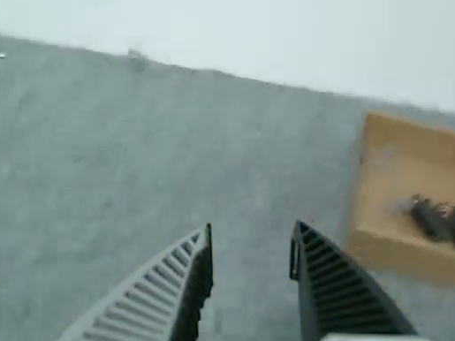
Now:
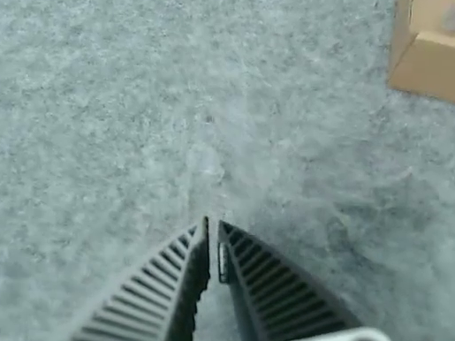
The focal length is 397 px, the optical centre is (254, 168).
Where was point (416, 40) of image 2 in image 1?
[354, 229]
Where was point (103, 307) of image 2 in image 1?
on the gripper
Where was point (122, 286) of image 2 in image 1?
on the gripper
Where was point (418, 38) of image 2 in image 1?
[355, 228]
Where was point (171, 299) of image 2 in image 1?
on the gripper
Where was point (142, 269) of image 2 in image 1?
on the gripper
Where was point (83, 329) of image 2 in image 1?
on the gripper
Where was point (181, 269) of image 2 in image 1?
on the gripper
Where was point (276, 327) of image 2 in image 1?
on the gripper
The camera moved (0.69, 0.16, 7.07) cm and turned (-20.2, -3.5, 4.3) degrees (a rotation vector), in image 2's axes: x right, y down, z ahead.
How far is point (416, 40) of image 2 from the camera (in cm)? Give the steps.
Match in image 1: (354, 229)
Lens distortion: small
With the camera's turn undone = (354, 229) rotated by (20.2, 3.5, -4.3) degrees = (381, 78)
Disparity in y = 78 - 40 = 38 px
Pixels from centre = 78 - 168 = -90 px
Depth = (focal length * move down - pixels from centre * move ahead) / disparity = (397 * 0.16 - (-90) * 7.07) / 38 = (63.52 - (-636.3)) / 38 = 699.82 / 38 = 18.4 cm
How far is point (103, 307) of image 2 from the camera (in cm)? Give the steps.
Match in image 1: it moves with the camera, so can't triangulate
Depth ≈ 8.7 cm
